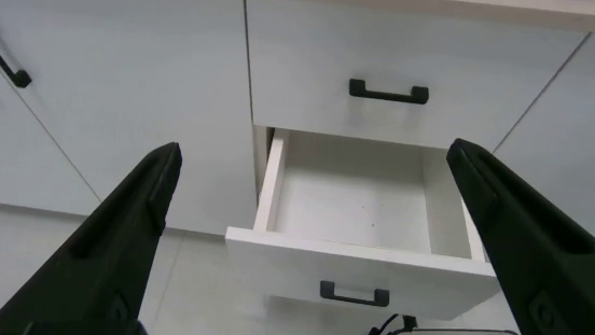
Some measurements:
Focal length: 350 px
I want to know how far pixel (101, 175) is from the camera.
A. 71 cm B. 102 cm
A.
In this picture, how far from the camera is pixel (401, 283)?
A. 72 cm B. 48 cm C. 31 cm D. 21 cm
B.
What's the range from the camera to pixel (153, 94)?
A. 52 cm B. 98 cm
A.
Can you tell me whether pixel (414, 173) or pixel (234, 65) is closer to the camera?
A. pixel (414, 173) B. pixel (234, 65)
B.
Estimate how far pixel (153, 94) lies from pixel (414, 173) in the physical scene.
A. 23 cm B. 11 cm C. 5 cm D. 51 cm
D.
How far is pixel (326, 158) away from pixel (438, 121)?
A. 27 cm B. 17 cm C. 11 cm
A.
